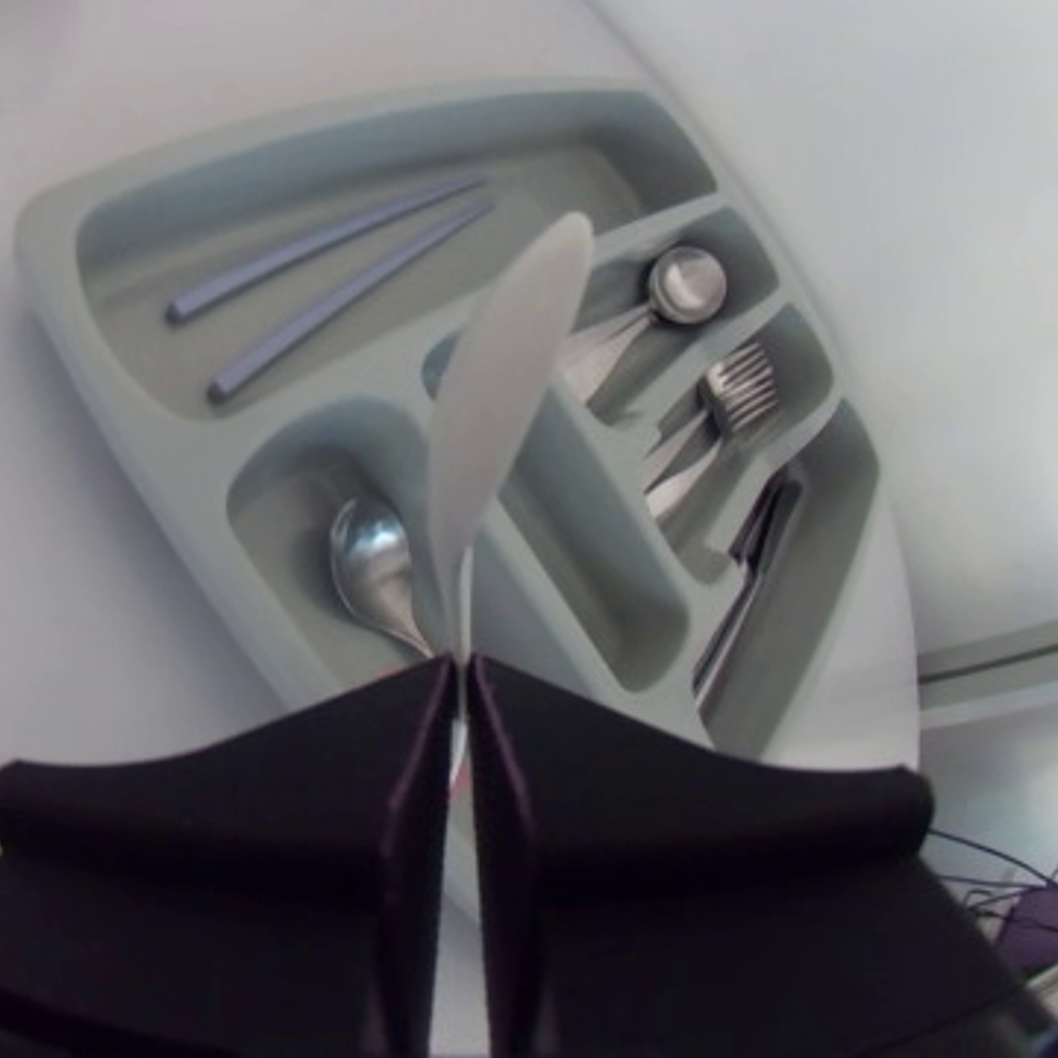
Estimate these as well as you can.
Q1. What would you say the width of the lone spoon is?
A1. 21 millimeters.

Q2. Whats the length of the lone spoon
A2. 38 millimeters.

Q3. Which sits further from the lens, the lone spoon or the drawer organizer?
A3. The lone spoon.

